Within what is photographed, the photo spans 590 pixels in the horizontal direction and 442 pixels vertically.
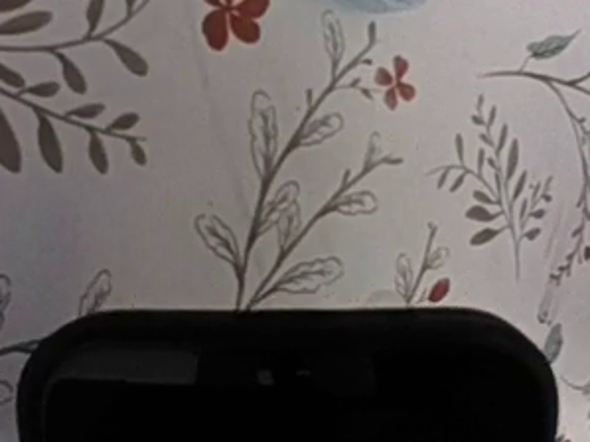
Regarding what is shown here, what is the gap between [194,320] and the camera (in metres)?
0.085

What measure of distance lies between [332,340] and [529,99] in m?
0.127

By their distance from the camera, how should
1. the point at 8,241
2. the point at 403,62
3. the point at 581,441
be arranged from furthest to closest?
the point at 581,441
the point at 403,62
the point at 8,241

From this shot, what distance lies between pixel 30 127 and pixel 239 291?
5.4cm

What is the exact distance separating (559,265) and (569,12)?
0.080m

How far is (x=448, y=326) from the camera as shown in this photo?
3.39 inches

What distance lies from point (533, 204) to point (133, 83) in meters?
0.126

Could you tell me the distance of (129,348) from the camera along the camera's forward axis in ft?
0.272

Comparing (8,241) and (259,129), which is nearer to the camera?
(8,241)

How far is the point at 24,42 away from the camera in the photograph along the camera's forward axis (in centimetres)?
10.4

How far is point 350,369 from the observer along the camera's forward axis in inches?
3.36

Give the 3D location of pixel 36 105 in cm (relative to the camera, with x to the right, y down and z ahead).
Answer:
(-4.4, -1.9, 10.8)

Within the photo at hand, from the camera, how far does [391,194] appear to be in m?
0.157

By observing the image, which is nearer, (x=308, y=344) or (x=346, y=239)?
(x=308, y=344)

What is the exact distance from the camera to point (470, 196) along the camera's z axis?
0.174 metres

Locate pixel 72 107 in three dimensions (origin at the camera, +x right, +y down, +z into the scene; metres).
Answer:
(-0.039, -0.019, 0.111)

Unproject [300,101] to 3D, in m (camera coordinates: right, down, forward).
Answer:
(0.001, -0.025, 0.138)

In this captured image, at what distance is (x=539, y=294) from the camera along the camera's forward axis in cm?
20.1

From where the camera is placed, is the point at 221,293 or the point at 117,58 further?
the point at 221,293

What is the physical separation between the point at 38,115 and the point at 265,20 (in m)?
0.049

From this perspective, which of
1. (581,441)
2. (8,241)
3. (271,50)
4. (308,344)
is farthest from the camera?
(581,441)

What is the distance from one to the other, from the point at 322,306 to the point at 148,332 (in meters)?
0.071

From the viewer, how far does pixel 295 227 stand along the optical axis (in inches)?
5.62
